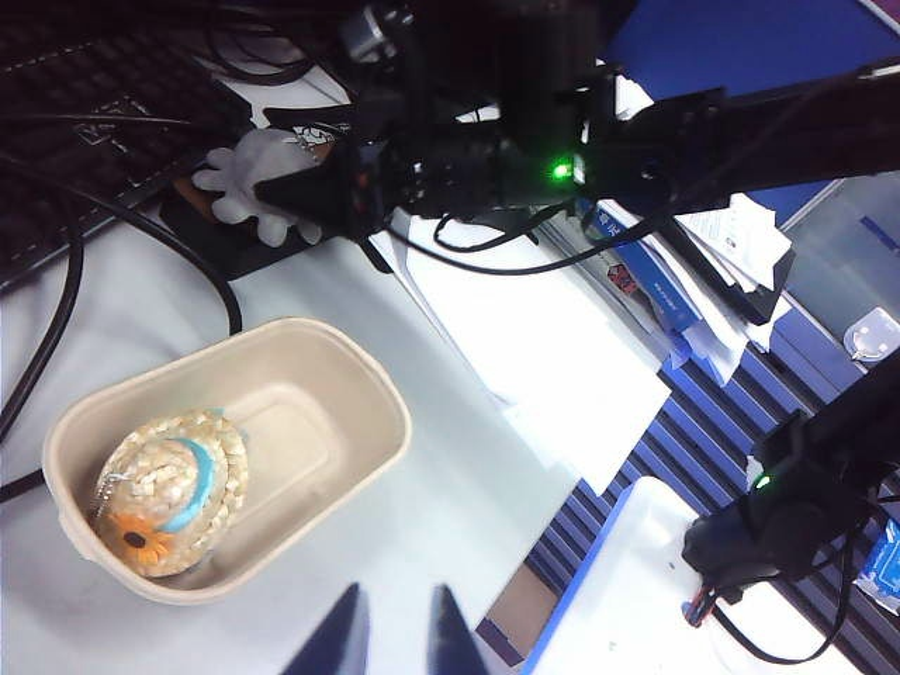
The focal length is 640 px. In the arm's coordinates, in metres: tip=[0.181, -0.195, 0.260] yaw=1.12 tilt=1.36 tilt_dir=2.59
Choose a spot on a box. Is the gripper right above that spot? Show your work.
Box: at (339, 408)
Going straight down, the gripper lands: below the image
Error right in the image: about 0.034 m
Error up in the image: about 0.226 m
Image right, in the arm's axes = (cos(yaw), sin(yaw)) = (cos(1.12), sin(1.12)) = (0.436, 0.900)
Image up, in the arm's axes = (-sin(yaw), cos(yaw)) = (-0.900, 0.436)
Move = error right * image right + error up * image up = 0.034 * (0.436, 0.900) + 0.226 * (-0.900, 0.436) = (-0.189, 0.129) m
Goal = tip + move = (0.181, -0.195) + (-0.189, 0.129) = (-0.008, -0.066) m
Distance to move = sqrt((-0.189)^2 + 0.129^2) = 0.229 m
Lined up (within 0.02 m)? 0.229 >= 0.02, so no
